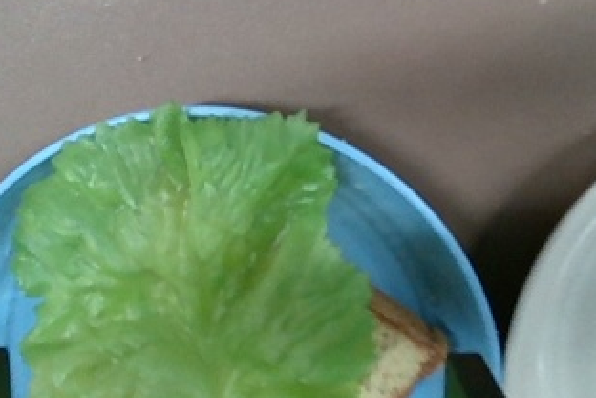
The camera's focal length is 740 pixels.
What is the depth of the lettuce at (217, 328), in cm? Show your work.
Physical size ≈ 11.2 cm
Edges: (23, 351), (368, 312)
Size in the image = √((368 - 23)² + (351 - 312)²) = 347 px
Distance from the camera = focal length · physical size / size in the image = 740 · 11.2 / 347 = 23.9 cm
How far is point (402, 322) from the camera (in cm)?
25.0
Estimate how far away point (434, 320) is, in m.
0.260
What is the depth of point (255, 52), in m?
0.261
